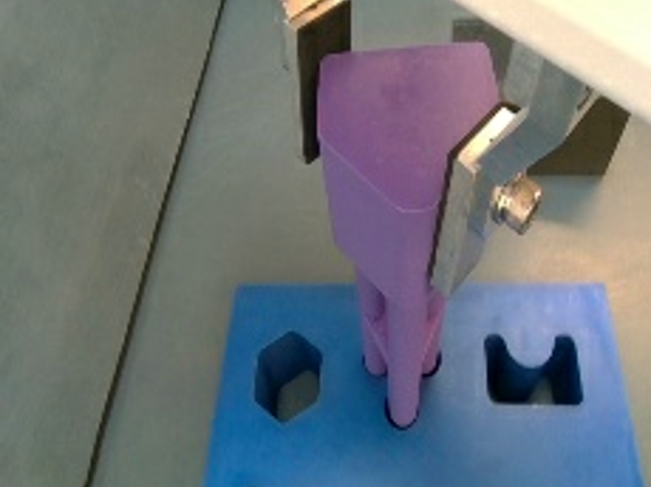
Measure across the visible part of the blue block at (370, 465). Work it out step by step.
Physical span ≈ 22.6 cm
Edges: (208, 465), (638, 465)
Span in the image = 638 − 208 = 430 px
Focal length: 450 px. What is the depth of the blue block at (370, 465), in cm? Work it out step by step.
Depth = focal length × physical span / span in the image = 450 × 22.6 / 430 = 23.7 cm
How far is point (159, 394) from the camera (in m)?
0.320
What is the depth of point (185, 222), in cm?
37.9
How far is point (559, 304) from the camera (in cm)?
25.9
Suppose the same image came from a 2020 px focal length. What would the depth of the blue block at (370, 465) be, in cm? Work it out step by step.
Depth = focal length × physical span / span in the image = 2020 × 22.6 / 430 = 106.2 cm
